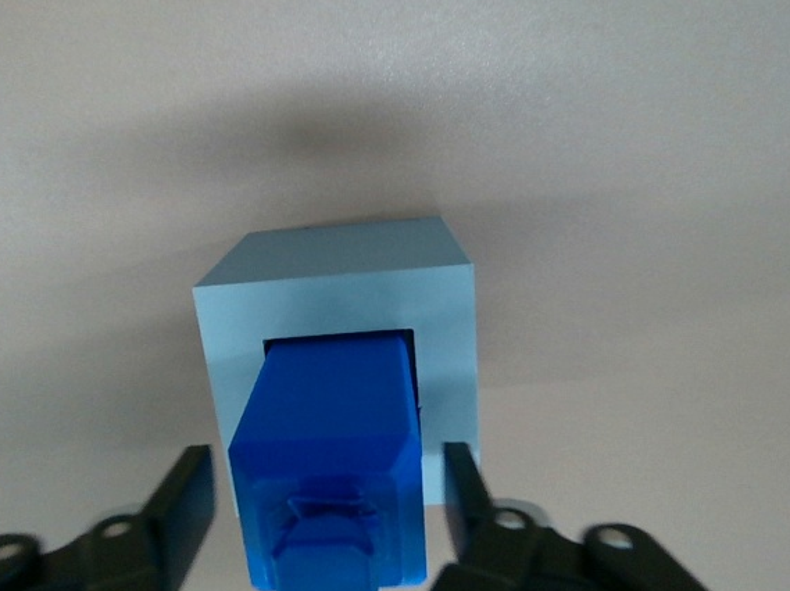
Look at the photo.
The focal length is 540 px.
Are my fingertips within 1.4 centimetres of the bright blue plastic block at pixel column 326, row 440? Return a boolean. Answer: false
